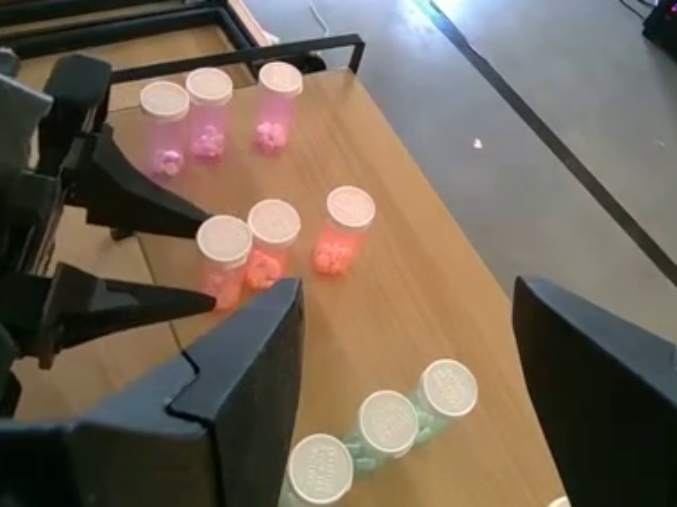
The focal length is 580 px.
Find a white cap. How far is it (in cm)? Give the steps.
Location: (206, 83)
Edge pixels: (186, 86), (233, 86)
Apparent size = 233 - 186 = 47 px
True size ≈ 2.6 cm
Depth = focal length · true size / apparent size = 580 · 2.6 / 47 = 32.1 cm
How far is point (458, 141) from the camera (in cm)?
187.6
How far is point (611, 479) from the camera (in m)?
0.074
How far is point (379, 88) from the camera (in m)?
1.931
